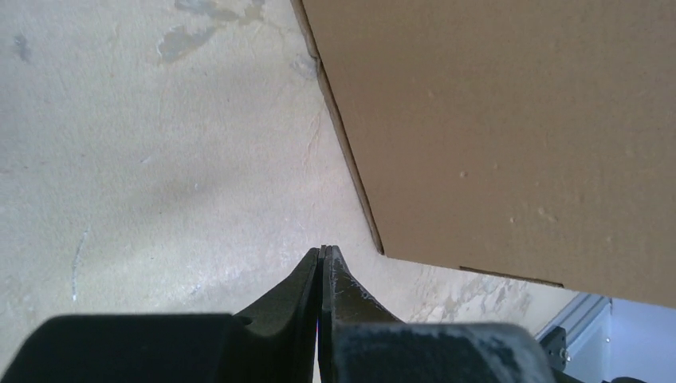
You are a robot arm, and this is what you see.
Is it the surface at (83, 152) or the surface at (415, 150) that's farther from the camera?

the surface at (415, 150)

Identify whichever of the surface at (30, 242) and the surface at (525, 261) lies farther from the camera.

the surface at (525, 261)

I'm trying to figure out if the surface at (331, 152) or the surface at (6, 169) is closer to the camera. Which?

the surface at (6, 169)

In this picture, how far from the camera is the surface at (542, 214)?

6.5 inches

